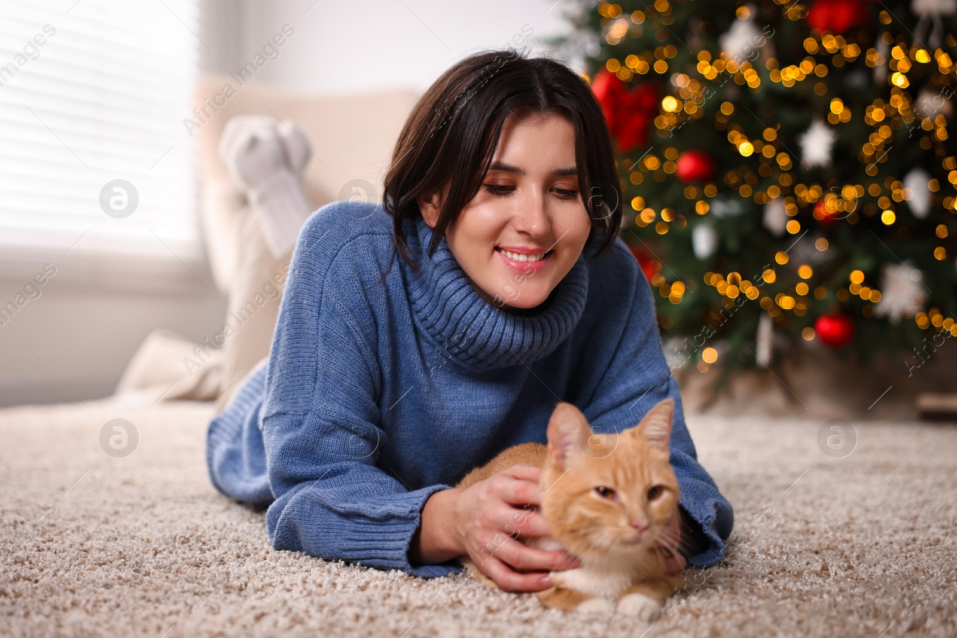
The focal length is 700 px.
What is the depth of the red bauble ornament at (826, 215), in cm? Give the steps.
Edges: (815, 203), (837, 218)
True size ≈ 8.6 cm
Size in the image = sqrt((837 - 815)^2 + (218 - 203)^2) = 27 px
Distance = focal length * true size / size in the image = 700 * 8.6 / 27 = 223.0 cm
